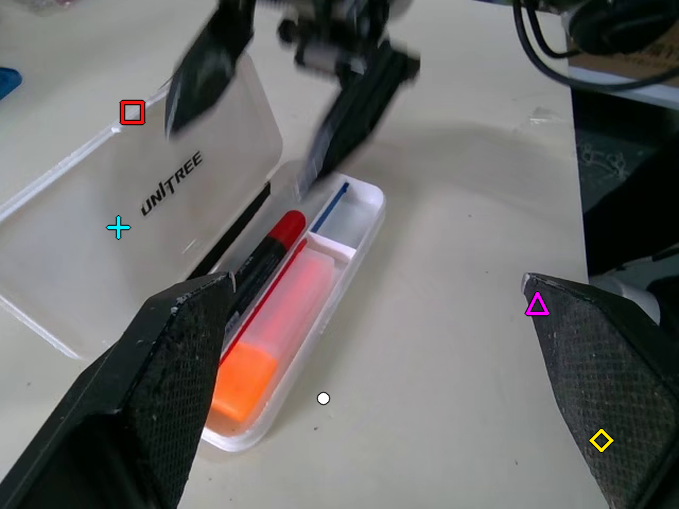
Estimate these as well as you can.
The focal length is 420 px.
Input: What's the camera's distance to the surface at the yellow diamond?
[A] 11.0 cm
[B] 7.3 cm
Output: [B]
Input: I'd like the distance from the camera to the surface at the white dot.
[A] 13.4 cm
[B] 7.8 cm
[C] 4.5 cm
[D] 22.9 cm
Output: [D]
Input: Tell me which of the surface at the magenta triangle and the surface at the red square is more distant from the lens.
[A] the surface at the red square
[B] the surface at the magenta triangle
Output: [A]
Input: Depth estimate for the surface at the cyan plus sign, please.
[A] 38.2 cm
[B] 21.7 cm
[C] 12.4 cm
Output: [B]
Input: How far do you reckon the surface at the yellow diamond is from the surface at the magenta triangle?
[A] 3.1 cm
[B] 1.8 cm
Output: [A]
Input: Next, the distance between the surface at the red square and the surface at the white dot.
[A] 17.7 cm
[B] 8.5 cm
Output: [A]
